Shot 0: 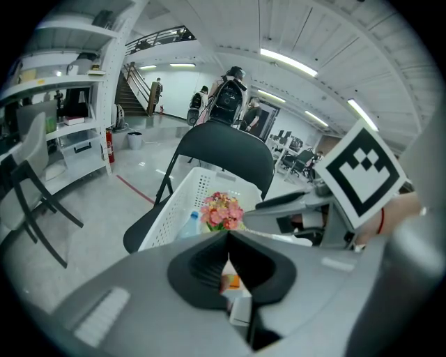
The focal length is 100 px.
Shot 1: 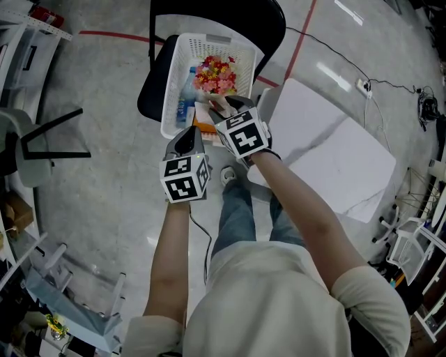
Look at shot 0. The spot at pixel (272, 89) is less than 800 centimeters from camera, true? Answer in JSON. {"answer": true}
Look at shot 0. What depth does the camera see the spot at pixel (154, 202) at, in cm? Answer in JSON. {"answer_cm": 87}
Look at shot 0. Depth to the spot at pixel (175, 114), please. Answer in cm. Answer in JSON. {"answer_cm": 396}
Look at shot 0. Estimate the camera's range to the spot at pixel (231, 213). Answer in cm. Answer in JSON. {"answer_cm": 29}
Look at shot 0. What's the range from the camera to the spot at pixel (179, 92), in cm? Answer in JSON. {"answer_cm": 346}
